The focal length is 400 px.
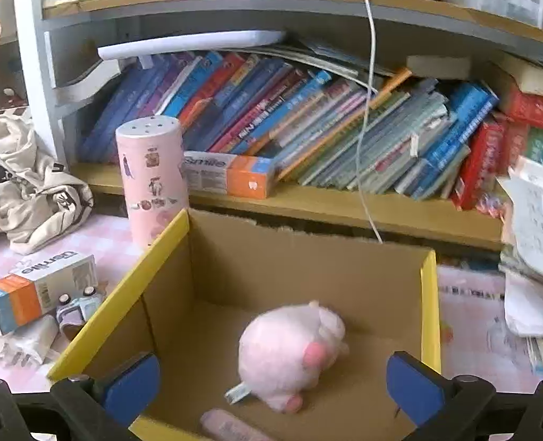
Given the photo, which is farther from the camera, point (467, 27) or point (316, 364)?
point (467, 27)

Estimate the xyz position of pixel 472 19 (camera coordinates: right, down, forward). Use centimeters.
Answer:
(21.9, -22.8, 35.9)

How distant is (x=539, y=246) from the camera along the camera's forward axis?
323mm

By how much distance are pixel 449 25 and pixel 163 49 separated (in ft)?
1.224

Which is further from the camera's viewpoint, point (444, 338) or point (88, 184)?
point (88, 184)

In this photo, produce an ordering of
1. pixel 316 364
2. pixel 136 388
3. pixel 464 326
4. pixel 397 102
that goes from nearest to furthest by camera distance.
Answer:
1. pixel 136 388
2. pixel 316 364
3. pixel 464 326
4. pixel 397 102

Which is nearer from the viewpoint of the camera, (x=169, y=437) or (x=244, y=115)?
(x=169, y=437)

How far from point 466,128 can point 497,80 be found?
105 mm

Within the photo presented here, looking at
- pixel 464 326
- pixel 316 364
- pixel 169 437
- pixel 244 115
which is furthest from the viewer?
pixel 244 115

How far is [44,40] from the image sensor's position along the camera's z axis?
482 millimetres

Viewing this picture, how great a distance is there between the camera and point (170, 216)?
499mm

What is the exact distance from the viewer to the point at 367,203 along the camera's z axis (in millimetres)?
561

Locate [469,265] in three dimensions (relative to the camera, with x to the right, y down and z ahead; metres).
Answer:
(0.280, 0.058, 0.510)

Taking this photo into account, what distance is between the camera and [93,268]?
44.1 centimetres

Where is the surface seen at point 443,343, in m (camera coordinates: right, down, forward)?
(0.189, 0.130, 0.390)

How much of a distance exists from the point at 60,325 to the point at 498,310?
0.512 m

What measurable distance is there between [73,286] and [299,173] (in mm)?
354

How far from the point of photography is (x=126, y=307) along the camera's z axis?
0.292 meters

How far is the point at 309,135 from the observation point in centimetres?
56.2

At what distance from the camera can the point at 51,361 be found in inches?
14.00

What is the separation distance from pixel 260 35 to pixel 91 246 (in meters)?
0.363

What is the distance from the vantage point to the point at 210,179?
565 millimetres

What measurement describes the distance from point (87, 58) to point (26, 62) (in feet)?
0.505
